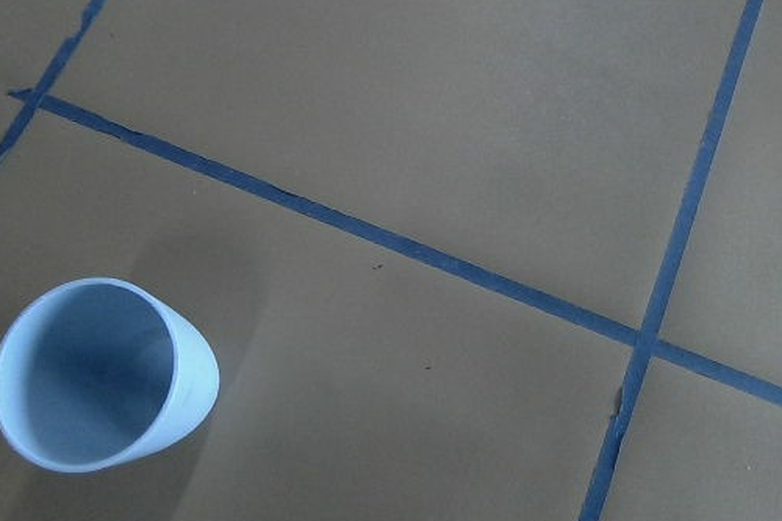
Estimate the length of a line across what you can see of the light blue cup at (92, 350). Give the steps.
Real size ~ 8.0 cm
Edge pixels: (70, 284), (129, 460)
Apparent size = sqrt((129 - 70)**2 + (460 - 284)**2) = 186 px
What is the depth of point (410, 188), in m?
0.436
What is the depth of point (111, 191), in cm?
43.2
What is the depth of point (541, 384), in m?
0.402
